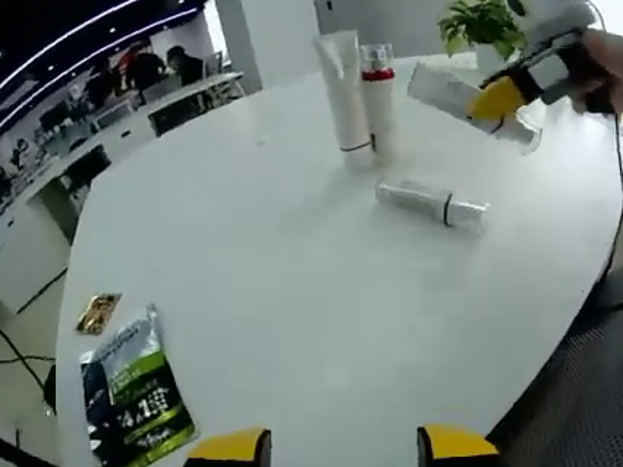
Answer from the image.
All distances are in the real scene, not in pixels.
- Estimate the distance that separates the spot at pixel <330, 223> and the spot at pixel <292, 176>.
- 13.5 cm.
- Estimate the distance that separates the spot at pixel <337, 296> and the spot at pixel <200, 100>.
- 312.4 cm.
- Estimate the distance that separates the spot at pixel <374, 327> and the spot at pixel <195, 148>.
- 62.8 cm.
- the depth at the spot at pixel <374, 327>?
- 22.0 cm.
